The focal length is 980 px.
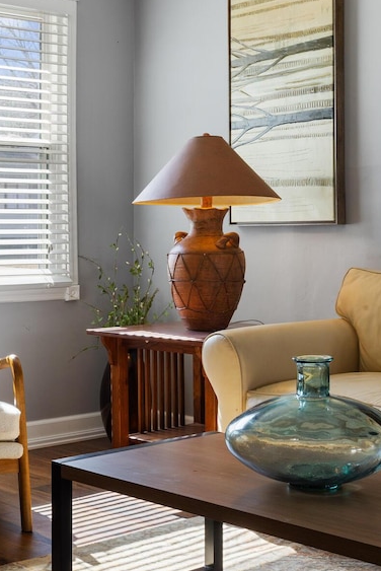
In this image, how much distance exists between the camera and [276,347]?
12.2 ft

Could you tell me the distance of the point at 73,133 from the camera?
5140 mm

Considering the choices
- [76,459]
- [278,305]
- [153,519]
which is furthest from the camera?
[278,305]

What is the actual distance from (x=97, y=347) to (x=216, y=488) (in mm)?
3019

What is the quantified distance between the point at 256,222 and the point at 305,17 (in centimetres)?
99

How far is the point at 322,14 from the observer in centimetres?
437

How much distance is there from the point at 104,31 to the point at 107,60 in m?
0.15

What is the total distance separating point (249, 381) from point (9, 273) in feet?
5.87

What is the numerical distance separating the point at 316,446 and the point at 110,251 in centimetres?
329

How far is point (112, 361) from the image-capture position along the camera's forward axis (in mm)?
4314

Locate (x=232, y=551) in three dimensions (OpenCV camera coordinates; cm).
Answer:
(14, 88, 333)

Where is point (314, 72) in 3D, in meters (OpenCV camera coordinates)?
(0.56, -0.97, 4.41)

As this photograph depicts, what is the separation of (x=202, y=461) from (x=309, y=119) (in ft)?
7.41

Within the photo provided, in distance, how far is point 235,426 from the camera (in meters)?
2.34

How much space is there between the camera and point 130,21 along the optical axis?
540 centimetres

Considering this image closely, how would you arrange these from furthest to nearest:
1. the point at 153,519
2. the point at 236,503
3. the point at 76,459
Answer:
the point at 153,519, the point at 76,459, the point at 236,503

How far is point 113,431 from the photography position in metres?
4.28

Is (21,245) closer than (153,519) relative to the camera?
No

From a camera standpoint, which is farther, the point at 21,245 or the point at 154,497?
the point at 21,245

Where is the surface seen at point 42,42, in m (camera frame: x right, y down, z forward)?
(-0.77, -1.27, 5.01)

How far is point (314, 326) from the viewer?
3.92 metres

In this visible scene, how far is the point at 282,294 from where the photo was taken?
15.4ft
